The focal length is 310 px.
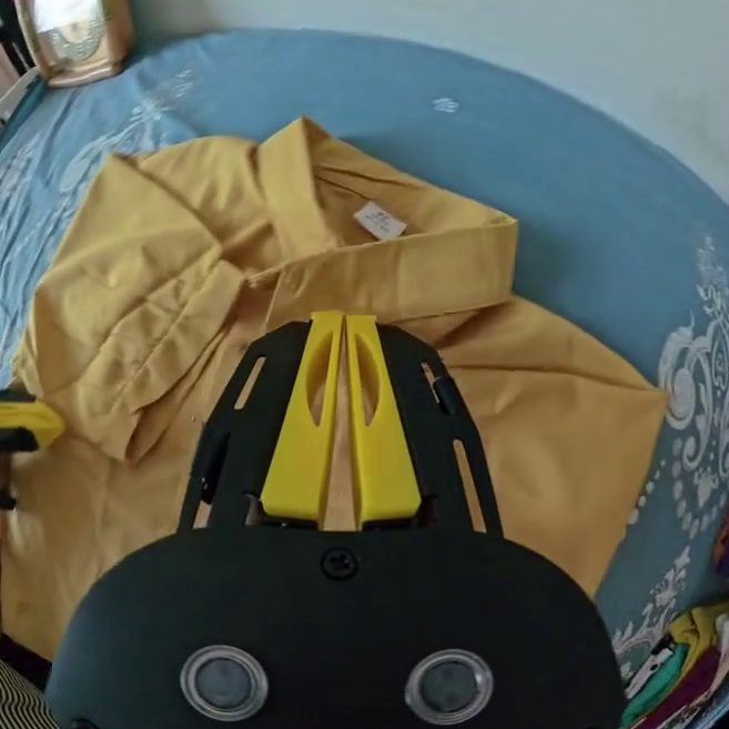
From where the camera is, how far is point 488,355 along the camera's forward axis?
23.7 centimetres

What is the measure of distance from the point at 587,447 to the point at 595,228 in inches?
9.49

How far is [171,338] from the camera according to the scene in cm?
26.5

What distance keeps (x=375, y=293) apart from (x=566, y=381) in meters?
0.186

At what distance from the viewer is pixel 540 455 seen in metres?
0.247

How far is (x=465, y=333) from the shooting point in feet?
0.819

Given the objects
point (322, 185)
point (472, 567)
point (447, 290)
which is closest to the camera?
point (472, 567)

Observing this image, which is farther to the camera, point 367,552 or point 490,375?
point 490,375

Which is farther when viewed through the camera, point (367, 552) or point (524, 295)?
point (524, 295)

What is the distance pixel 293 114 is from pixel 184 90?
9.70 inches

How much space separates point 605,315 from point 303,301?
30.5cm

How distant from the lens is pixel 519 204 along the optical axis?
0.936 ft

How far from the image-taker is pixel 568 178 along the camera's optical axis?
0.944 ft

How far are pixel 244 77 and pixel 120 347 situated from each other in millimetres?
441

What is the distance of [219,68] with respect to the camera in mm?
331

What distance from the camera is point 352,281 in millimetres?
230

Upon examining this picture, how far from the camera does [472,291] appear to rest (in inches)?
9.24

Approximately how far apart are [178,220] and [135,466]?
26.5 centimetres

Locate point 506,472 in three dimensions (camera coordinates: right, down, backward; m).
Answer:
(0.122, 0.094, -0.247)

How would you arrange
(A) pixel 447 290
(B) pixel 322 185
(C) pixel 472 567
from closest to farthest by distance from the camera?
(C) pixel 472 567 < (A) pixel 447 290 < (B) pixel 322 185

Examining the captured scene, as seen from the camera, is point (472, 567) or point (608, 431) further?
point (608, 431)

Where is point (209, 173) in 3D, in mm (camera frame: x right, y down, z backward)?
(-176, -213, -281)

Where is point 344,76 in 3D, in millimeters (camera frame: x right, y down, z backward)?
(-21, -400, -315)
